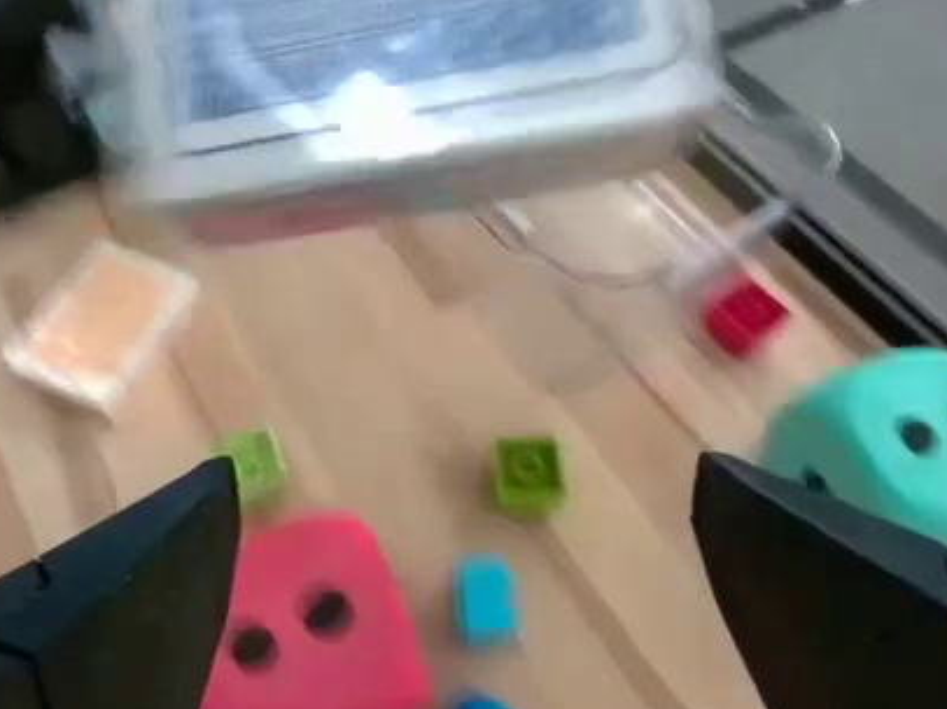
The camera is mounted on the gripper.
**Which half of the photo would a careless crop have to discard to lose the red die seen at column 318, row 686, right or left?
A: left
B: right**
A

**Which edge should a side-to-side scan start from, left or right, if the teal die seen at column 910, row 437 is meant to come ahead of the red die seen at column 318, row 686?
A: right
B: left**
A

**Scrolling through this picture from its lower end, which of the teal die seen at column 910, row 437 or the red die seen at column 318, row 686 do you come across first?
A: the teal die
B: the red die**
B

